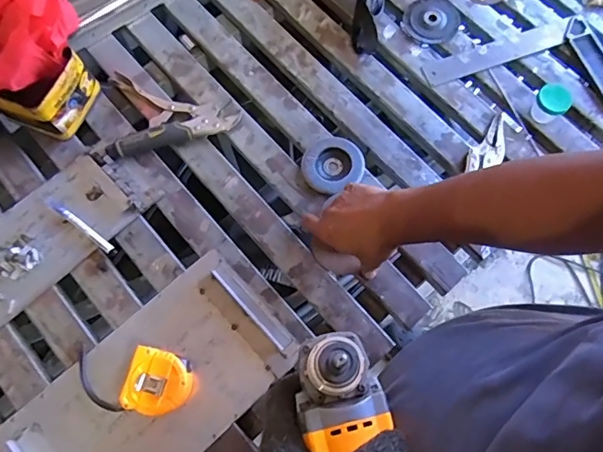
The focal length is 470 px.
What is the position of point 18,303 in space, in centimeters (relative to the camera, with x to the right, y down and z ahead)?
(-38.9, 10.7, 66.2)

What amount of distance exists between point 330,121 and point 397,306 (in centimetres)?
32.8

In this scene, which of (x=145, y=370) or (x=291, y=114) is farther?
(x=291, y=114)

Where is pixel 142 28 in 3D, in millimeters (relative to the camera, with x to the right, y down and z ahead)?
(-265, -332, 806)

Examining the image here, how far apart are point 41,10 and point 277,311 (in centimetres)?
50.5

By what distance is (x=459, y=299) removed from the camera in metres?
1.50

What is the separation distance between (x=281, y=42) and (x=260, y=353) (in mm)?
511

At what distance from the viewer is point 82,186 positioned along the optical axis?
2.326 feet

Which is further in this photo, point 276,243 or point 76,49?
point 76,49

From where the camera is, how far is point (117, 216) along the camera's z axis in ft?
2.29

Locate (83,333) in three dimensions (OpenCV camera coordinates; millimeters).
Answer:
(-297, 148, 654)

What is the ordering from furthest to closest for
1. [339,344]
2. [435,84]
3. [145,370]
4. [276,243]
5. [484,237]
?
[435,84] > [276,243] > [145,370] > [484,237] > [339,344]

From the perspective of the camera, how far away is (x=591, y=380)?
0.26 m

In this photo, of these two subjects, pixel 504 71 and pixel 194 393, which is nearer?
pixel 194 393

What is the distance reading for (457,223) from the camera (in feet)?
1.56

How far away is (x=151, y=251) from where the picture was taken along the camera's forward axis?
27.07 inches

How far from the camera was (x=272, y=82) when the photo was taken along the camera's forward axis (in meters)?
0.77

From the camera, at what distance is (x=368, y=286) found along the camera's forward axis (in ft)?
2.20

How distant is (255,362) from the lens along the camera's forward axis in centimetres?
63.2

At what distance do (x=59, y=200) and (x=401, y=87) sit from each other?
0.56 m

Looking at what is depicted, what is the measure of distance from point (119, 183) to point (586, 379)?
0.64 m

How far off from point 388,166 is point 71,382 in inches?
21.26

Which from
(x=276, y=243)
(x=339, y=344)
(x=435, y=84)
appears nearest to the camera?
(x=339, y=344)
